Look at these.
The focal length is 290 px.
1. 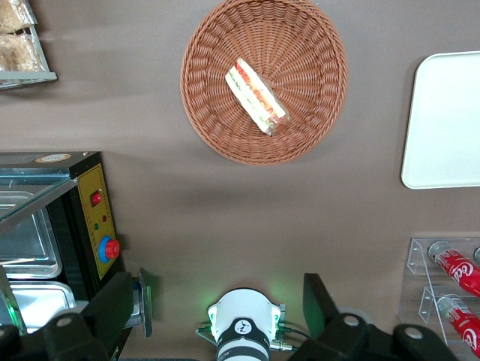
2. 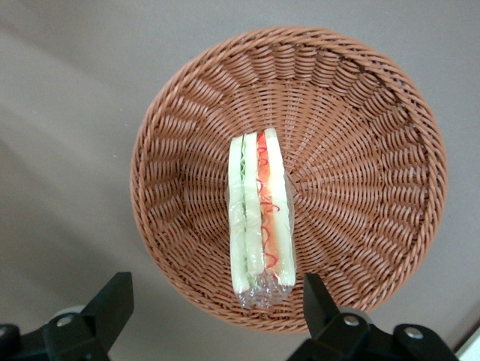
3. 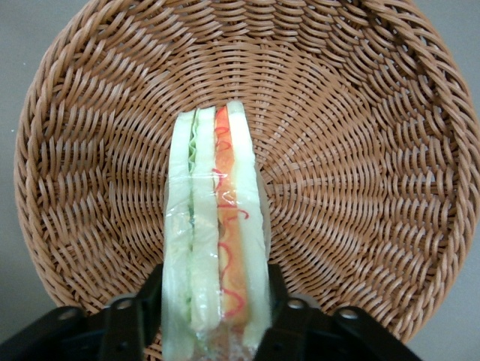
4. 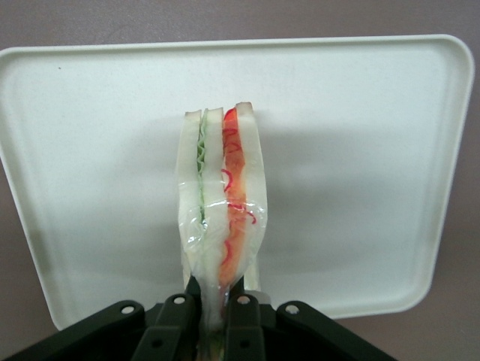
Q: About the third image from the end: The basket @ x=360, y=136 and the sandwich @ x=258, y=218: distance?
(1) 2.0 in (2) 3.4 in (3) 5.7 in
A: (3) 5.7 in
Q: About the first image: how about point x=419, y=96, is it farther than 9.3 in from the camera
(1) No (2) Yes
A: (2) Yes
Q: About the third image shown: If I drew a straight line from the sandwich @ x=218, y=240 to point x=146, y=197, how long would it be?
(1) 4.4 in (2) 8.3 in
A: (1) 4.4 in
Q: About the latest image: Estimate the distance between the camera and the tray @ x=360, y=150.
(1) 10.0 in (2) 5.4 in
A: (1) 10.0 in
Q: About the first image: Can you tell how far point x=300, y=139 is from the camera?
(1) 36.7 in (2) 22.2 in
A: (2) 22.2 in
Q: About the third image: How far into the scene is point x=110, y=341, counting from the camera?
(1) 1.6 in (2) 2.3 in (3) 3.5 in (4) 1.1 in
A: (3) 3.5 in
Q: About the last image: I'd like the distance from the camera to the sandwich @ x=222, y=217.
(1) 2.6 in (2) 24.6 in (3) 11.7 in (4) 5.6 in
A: (4) 5.6 in
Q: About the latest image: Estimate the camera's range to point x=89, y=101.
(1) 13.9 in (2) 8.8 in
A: (2) 8.8 in
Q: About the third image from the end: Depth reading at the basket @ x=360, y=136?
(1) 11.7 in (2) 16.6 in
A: (1) 11.7 in
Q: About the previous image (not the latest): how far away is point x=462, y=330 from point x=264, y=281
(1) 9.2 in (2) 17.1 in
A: (1) 9.2 in
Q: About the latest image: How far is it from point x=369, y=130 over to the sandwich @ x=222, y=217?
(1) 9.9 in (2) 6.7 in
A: (2) 6.7 in
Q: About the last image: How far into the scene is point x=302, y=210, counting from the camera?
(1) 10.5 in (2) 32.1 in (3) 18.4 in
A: (1) 10.5 in
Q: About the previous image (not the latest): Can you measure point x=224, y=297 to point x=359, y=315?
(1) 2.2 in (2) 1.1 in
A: (1) 2.2 in
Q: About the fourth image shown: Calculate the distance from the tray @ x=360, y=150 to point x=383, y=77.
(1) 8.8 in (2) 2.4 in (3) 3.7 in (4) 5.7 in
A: (2) 2.4 in
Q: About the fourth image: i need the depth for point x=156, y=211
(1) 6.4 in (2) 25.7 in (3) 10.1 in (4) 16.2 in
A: (3) 10.1 in
